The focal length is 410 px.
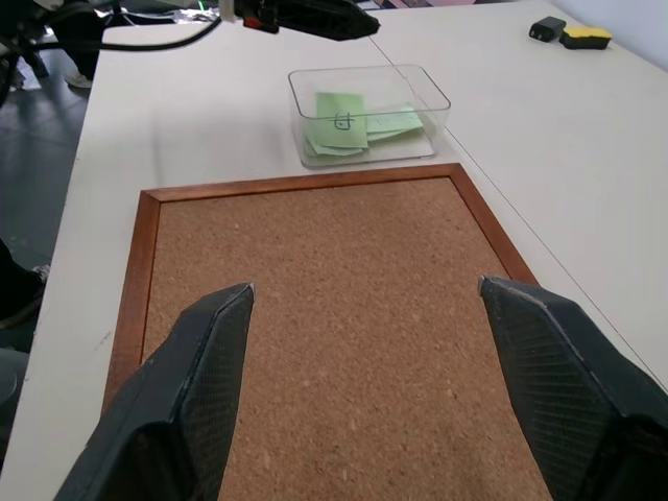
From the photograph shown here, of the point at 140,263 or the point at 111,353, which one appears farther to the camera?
the point at 140,263

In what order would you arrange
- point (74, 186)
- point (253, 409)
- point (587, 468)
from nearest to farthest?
point (587, 468)
point (253, 409)
point (74, 186)

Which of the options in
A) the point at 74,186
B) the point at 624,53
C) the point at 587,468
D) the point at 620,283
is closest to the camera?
the point at 587,468

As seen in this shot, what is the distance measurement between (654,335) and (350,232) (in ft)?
0.769

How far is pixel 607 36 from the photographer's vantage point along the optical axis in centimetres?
63.8

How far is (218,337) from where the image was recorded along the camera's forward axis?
0.245 ft

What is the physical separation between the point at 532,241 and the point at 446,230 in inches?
3.25

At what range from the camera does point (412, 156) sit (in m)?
0.420

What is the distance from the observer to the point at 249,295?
9.9 cm

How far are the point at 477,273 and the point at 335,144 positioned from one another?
0.193 m

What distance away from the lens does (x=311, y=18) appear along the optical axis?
12.70 inches

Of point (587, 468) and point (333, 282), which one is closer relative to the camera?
point (587, 468)

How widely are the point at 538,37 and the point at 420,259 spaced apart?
1.867 feet

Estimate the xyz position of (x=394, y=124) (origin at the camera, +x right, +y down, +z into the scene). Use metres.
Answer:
(0.064, -0.127, 0.407)

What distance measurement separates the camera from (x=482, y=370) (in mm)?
251

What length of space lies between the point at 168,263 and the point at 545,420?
0.905 feet

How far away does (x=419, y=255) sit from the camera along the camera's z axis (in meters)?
0.312

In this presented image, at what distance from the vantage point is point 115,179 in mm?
378

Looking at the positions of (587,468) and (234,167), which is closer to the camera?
(587,468)

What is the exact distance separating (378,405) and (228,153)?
288 millimetres

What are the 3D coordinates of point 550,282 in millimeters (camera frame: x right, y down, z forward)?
(174, 23, 321)

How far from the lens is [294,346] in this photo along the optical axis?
0.256m

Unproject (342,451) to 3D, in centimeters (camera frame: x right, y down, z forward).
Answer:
(0.7, 10.5, 21.6)
